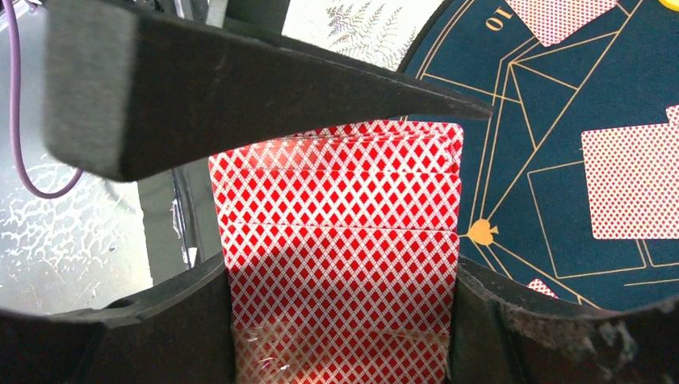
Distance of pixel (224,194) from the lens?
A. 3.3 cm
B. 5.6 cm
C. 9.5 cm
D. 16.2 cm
C.

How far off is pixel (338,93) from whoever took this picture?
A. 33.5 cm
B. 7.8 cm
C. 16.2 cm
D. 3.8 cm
B.

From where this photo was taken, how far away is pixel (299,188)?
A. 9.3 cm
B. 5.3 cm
A.

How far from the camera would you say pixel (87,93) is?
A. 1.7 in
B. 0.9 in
A.

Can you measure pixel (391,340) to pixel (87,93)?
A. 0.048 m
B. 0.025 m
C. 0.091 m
C.

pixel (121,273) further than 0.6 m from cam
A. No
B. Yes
A.

